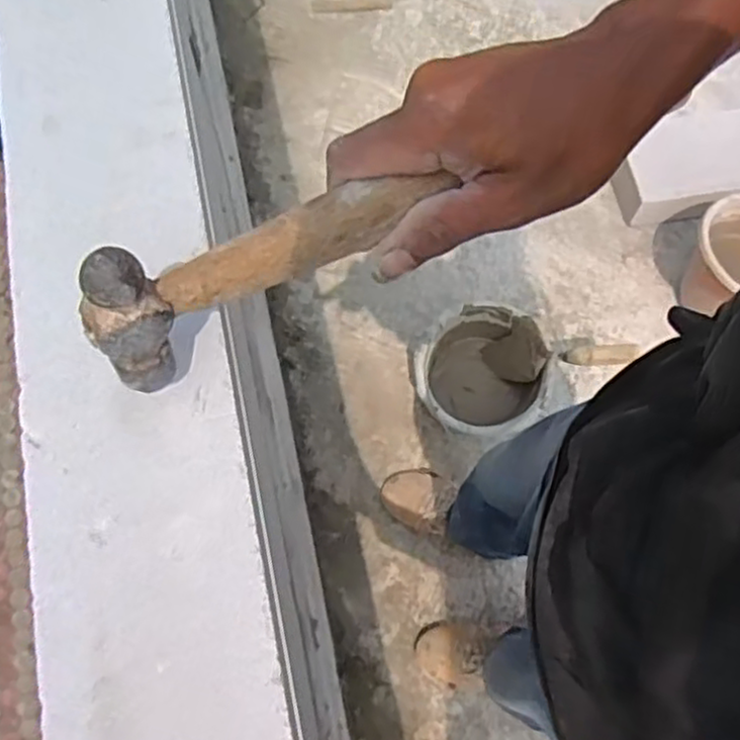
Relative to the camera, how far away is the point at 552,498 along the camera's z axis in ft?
1.659

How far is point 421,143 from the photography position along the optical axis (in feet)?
1.001

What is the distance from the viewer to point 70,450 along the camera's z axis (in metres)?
0.334

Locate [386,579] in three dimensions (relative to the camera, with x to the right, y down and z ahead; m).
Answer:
(0.030, 0.376, 1.294)

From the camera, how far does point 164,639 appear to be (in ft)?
1.009

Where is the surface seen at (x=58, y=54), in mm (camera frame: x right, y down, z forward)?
(-176, -179, 412)

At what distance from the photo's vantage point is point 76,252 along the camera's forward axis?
1.213ft

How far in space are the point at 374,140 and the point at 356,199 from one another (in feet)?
0.088

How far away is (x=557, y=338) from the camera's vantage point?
1476 millimetres

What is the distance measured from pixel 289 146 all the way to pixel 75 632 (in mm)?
1415

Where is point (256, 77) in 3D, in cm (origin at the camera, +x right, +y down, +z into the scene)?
(-25.6, -66.0, 163.9)

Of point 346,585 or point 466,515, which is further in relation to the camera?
point 346,585

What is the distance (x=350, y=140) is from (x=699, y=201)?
1.451m

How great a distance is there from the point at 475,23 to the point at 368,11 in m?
0.259

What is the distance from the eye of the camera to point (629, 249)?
157.2cm

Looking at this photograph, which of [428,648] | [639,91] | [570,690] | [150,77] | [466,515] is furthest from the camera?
[428,648]

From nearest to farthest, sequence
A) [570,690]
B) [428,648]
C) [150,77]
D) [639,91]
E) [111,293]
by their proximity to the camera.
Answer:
[111,293] → [639,91] → [150,77] → [570,690] → [428,648]

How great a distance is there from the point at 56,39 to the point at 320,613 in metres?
1.028

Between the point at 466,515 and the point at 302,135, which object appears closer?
the point at 466,515

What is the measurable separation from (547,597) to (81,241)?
368 mm

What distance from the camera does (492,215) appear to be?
317 millimetres

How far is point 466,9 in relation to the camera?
174.4 cm

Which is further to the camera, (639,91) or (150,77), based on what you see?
(150,77)
